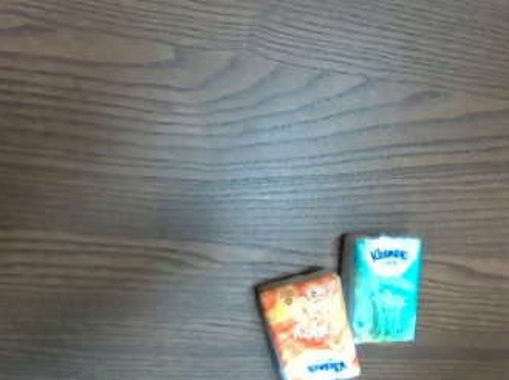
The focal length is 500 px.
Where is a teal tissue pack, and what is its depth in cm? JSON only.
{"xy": [379, 258], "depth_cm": 33.5}
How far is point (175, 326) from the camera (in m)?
0.34
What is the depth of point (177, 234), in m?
0.33
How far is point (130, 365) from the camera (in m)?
0.33
